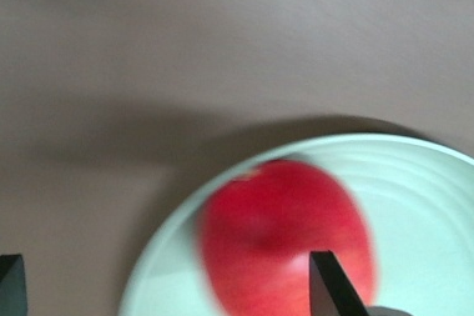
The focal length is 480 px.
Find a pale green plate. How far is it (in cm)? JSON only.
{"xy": [472, 247], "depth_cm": 24.9}
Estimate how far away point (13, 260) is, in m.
0.142
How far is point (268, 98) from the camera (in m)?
0.237
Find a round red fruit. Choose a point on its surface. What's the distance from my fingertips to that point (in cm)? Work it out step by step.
Where the fingertips would meet: at (168, 262), depth ≈ 16.4 cm
Round red fruit: at (287, 255), depth ≈ 19.0 cm
Ahead = object depth - fingertip depth = 19.0 - 16.4 = 2.6 cm
Right of the fingertips ≈ 4.5 cm
Down from the fingertips ≈ 0.7 cm
Total distance = √(ahead² + right² + down²) = √(2.6² + 4.5² + 0.7²) = 5.2 cm
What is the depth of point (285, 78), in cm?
23.5
